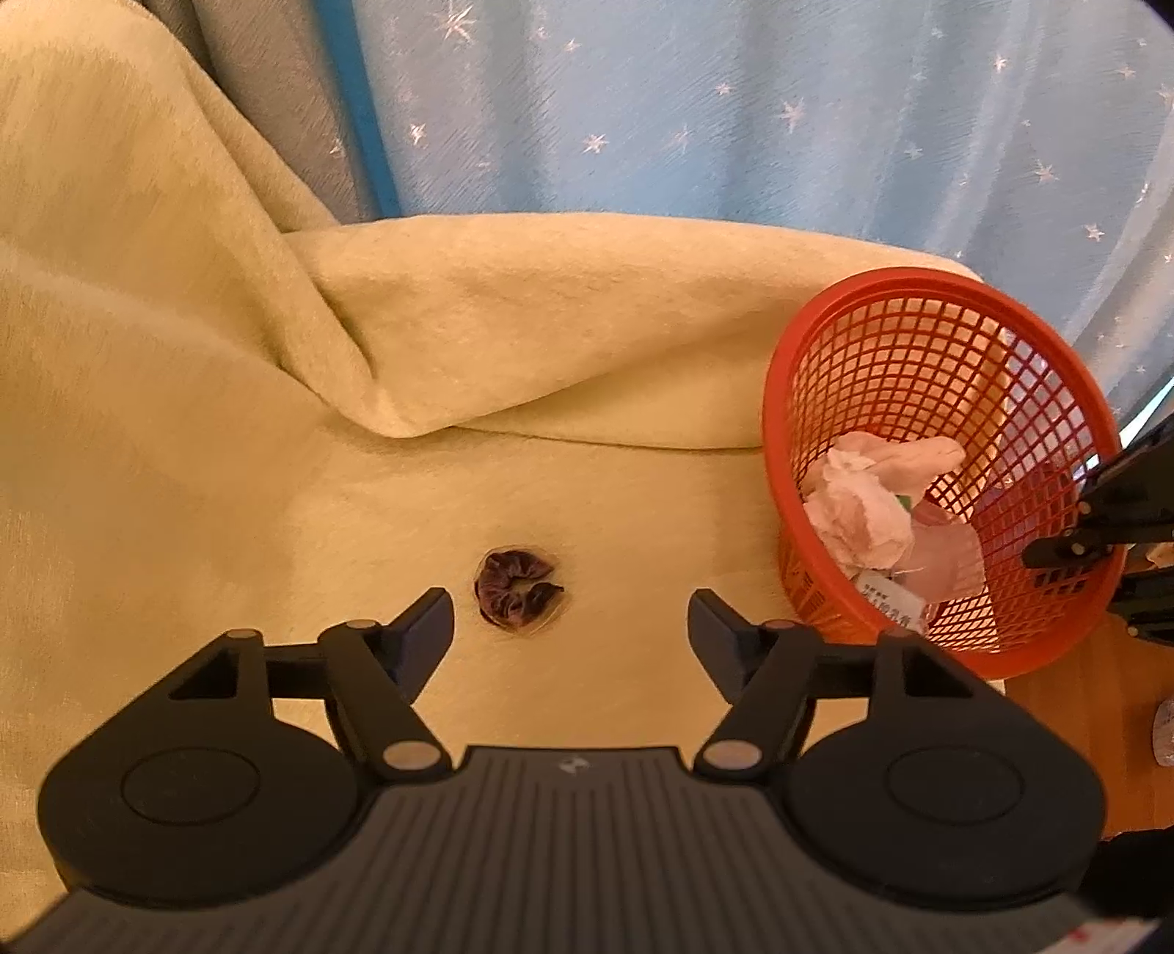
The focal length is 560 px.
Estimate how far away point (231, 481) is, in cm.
27.8
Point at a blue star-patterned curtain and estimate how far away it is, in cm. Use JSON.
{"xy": [734, 111], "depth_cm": 33.1}
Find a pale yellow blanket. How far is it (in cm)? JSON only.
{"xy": [219, 441], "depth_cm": 26.3}
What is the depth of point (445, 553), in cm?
36.2
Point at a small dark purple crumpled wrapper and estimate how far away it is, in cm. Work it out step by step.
Pixel: (519, 598)
Edge pixels: (473, 590), (564, 590)
Size in the image = 564 - 473 = 91 px
Physical size ≈ 5.4 cm
Distance from the camera = focal length · physical size / size in the image = 560 · 5.4 / 91 = 33.2 cm
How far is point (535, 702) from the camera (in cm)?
31.1
